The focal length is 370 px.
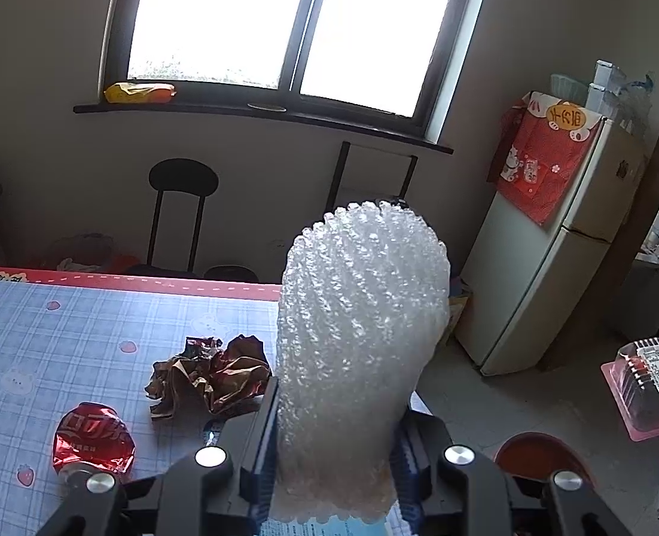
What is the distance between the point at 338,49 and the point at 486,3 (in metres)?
0.741

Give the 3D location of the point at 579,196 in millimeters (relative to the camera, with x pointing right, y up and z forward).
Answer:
(1013, 313, 1236)

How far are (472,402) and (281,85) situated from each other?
165.1cm

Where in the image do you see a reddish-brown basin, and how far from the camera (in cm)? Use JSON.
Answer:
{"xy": [542, 450], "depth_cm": 54.5}

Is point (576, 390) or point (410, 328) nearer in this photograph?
point (410, 328)

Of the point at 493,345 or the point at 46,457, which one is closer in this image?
the point at 46,457

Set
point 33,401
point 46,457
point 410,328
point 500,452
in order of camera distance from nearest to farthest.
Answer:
point 410,328, point 46,457, point 33,401, point 500,452

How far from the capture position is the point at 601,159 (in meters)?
1.132

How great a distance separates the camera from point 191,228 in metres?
1.426

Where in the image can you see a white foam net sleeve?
(363, 357)

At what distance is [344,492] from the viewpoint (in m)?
0.087

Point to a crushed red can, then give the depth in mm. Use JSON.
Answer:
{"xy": [95, 444], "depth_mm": 319}

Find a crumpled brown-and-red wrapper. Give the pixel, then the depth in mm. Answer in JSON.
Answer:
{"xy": [213, 375], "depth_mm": 437}

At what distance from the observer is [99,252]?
4.064 ft

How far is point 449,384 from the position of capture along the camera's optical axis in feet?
5.398

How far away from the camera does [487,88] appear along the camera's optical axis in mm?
1506

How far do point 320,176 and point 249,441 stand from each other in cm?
150.4

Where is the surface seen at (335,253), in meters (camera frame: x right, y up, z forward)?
(0.002, 0.004, 0.103)

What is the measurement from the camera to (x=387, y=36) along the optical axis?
1407mm

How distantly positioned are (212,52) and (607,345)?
3.327 metres

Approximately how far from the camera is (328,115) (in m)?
1.499
